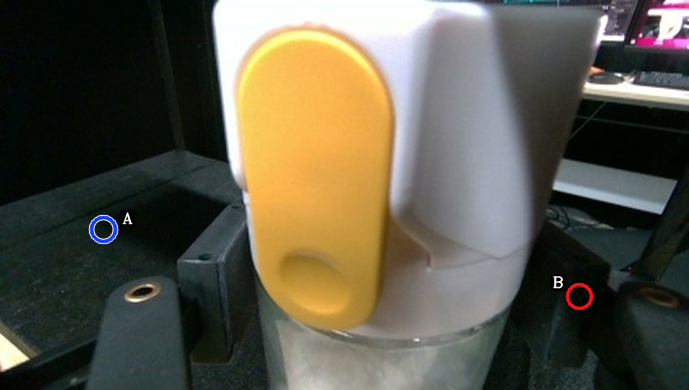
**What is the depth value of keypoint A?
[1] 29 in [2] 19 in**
2

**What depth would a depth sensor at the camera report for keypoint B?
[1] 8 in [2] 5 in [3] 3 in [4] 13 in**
3

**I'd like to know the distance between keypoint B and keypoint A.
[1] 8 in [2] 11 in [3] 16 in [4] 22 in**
4

